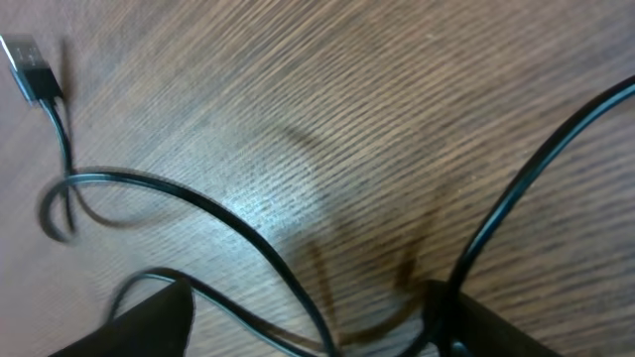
> From the viewpoint of this shot, is the spot at (532, 308) under 200 millimetres away? Reply YES or NO.
YES
> Say the depth of the spot at (459, 110). [mm]
96 millimetres
> So is the spot at (68, 263) further from the camera than 300 millimetres, would you say? Reply YES or NO.
NO
> What's the distance to the spot at (380, 226) from the camera position? [mm]
105 millimetres
> Are the camera and the spot at (508, 298) less than 48 millimetres apart? Reply YES or NO.
NO
> Estimate the distance from the camera to the spot at (543, 323). [mm]
90 millimetres
